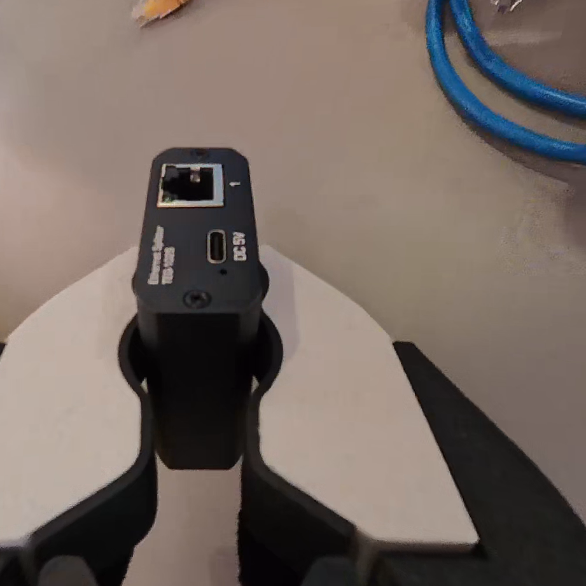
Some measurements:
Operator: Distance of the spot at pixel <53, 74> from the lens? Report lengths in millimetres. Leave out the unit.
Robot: 298
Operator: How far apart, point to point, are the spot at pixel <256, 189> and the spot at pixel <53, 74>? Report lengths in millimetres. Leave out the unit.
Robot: 177
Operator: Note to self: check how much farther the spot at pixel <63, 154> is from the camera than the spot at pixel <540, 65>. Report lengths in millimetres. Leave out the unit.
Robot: 69
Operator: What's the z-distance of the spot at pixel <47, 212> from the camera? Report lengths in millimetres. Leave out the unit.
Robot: 263
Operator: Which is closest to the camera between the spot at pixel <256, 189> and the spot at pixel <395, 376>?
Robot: spot at pixel <395, 376>
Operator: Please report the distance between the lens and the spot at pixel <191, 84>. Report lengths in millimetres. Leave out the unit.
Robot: 257
